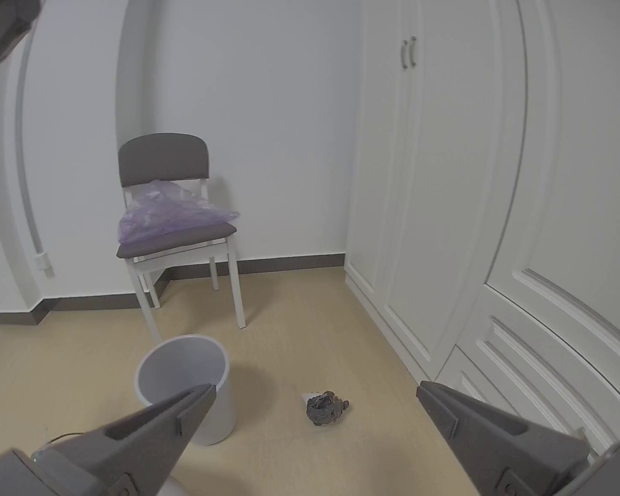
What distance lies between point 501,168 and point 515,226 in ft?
0.40

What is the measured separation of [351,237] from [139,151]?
3.442ft

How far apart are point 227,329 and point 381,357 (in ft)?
2.12

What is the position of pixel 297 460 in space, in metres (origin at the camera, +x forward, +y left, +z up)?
(0.398, 0.037, -0.529)

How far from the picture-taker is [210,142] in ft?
3.38

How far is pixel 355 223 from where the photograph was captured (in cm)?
107.2

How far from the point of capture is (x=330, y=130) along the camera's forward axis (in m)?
1.15

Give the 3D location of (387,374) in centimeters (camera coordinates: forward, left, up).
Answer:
(66.7, -27.7, -44.2)

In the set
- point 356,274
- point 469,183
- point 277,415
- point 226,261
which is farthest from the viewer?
point 226,261

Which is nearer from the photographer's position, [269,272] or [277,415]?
[277,415]

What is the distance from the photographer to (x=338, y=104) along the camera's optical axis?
110.6cm

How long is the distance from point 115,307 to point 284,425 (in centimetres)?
105.6

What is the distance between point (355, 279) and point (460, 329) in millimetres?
653

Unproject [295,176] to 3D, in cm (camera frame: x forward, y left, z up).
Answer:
(120.4, 7.9, 39.6)

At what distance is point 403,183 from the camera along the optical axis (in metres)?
0.69

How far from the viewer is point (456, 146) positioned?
1.510ft

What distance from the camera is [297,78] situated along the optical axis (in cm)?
100.9

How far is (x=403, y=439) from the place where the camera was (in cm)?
44.1

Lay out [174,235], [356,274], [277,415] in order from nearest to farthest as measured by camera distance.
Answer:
[277,415], [174,235], [356,274]

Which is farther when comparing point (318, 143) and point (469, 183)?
point (318, 143)

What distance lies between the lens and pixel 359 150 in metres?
0.98

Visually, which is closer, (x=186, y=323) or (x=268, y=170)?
(x=186, y=323)

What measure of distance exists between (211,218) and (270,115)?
0.67 meters
